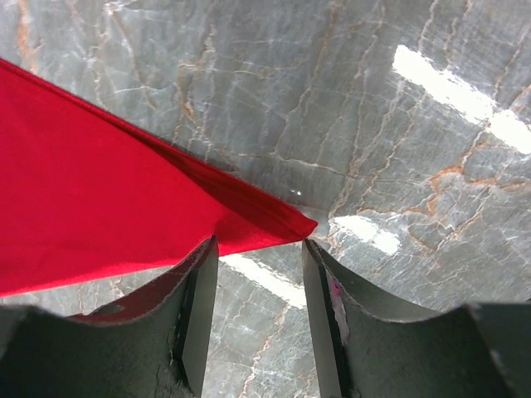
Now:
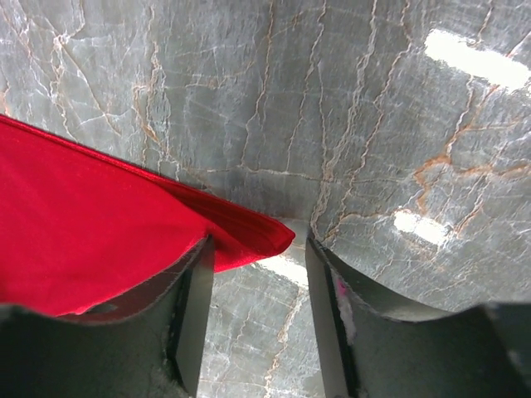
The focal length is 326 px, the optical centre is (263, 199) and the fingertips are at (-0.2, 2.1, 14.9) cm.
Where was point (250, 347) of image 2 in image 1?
[244, 327]
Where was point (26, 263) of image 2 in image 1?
[22, 227]
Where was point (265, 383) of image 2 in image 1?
[252, 364]
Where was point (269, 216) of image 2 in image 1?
[290, 204]
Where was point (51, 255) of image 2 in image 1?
[53, 222]
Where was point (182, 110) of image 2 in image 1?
[226, 94]
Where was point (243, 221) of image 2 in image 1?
[265, 206]
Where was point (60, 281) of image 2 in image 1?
[55, 250]
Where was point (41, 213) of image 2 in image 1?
[52, 177]
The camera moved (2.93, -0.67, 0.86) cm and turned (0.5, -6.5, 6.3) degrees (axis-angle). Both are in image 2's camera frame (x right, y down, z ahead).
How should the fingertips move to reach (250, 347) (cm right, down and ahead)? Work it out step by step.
Match in image 1: (244, 327)
Lens distortion: small
Without the rotation = (244, 327) rotated by (-0.5, 6.5, -6.3) degrees = (295, 330)
Parallax in x = 295 − 250 = 45 px
Pixels from centre = 295 − 263 = 32 px
Depth = (focal length × move right − pixels from centre × move ahead) ÷ parallax = (326 × 2.93 − 32 × 0.86) ÷ 45 = (955.18 − 27.52) ÷ 45 = 927.66 ÷ 45 = 20.6 cm
Right of the camera = (x − centre x) × depth ÷ focal length = (250 − 263) × 20.6 ÷ 326 = -0.8 cm
Down from the camera = (y − centre y) × depth ÷ focal length = (347 − 199) × 20.6 ÷ 326 = 9.4 cm
Offset = (right, down, depth) − fingertips = (-0.8, 9.4, 20.6) − (-0.2, 2.1, 14.9) = (-0.6, 7.3, 5.7) cm
Between the fingers? no
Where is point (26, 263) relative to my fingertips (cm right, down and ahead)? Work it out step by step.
Match in image 1: (22, 227)
Lens distortion: small
Without the rotation = (22, 227) rotated by (-0.5, 6.5, -6.3) degrees = (79, 250)
Parallax in x = 79 − 26 = 53 px
Pixels from centre = 79 − 263 = -184 px
Depth = (focal length × move right − pixels from centre × move ahead) ÷ parallax = (326 × 2.93 − (-184) × 0.86) ÷ 53 = (955.18 − (-158.24)) ÷ 53 = 1113.42 ÷ 53 = 21.0 cm
Right of the camera ≈ -15.6 cm
Down from the camera ≈ 4.1 cm
Offset = (right, down, depth) − fingertips = (-15.6, 4.1, 21.0) − (-0.2, 2.1, 14.9) = (-15.4, 2.0, 6.1) cm
Between the fingers? no
